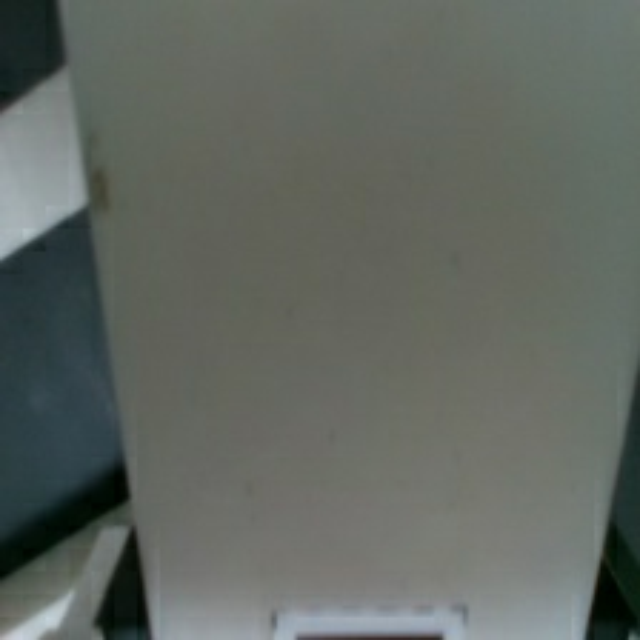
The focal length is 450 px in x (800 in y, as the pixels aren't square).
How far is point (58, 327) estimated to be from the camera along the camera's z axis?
0.713 ft

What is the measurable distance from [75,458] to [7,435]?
3.2 cm

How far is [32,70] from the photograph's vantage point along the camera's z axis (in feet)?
0.627

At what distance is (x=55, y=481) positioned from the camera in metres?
0.234

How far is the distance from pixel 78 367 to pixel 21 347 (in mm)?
26

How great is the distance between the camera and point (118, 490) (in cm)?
24.1

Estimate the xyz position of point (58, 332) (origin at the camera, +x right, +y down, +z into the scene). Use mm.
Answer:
(-128, 5, 218)

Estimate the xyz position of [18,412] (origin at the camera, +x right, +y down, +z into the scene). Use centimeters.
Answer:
(-15.1, 2.7, 22.4)

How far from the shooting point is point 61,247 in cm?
20.9

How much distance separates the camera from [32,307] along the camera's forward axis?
0.214 m

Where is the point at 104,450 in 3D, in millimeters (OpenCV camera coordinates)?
(-114, 39, 235)

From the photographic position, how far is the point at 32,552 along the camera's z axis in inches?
9.50

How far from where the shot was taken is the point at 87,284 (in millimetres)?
215

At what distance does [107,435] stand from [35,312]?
0.155 feet

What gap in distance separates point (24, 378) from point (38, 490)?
0.119ft

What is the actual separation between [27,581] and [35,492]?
0.083 feet

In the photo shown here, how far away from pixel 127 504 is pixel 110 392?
0.122 ft

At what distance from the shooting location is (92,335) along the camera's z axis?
0.221 metres
